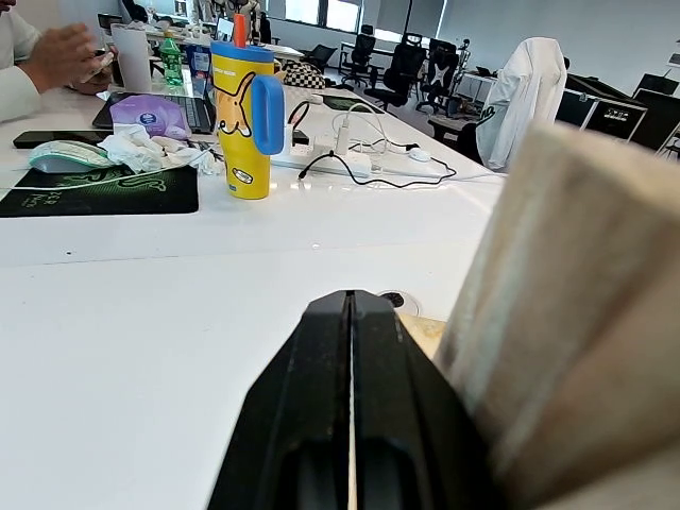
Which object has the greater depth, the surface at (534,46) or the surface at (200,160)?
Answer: surface at (534,46)
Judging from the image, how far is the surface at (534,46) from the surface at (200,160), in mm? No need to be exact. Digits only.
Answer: 1826
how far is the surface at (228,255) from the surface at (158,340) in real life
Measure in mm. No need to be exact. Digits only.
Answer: 147
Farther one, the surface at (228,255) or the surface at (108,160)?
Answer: surface at (108,160)
